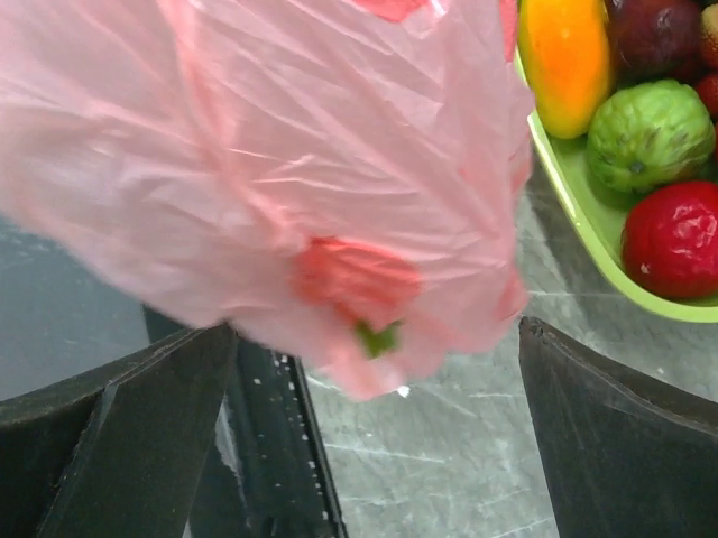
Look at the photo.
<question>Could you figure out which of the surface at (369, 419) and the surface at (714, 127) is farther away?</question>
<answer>The surface at (369, 419), it's more distant.</answer>
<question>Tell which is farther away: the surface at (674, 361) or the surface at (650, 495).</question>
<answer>The surface at (674, 361).</answer>
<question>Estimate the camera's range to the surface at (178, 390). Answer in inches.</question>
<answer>It's roughly 4.6 in from the lens.</answer>
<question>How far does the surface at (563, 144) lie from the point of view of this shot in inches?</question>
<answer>Close to 14.0 in.</answer>
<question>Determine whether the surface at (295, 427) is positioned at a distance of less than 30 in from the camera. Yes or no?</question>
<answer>yes</answer>
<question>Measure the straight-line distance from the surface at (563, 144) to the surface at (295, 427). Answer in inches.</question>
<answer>Approximately 11.8 in.</answer>
